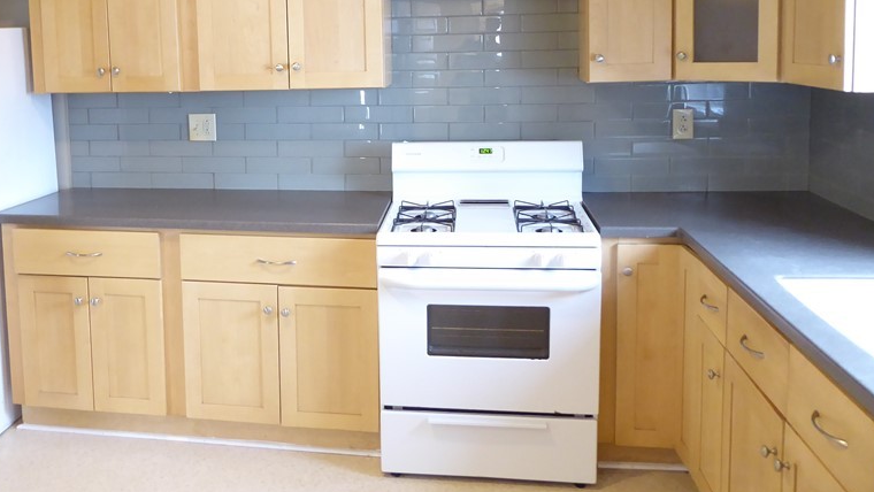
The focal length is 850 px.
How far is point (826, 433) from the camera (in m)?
1.686
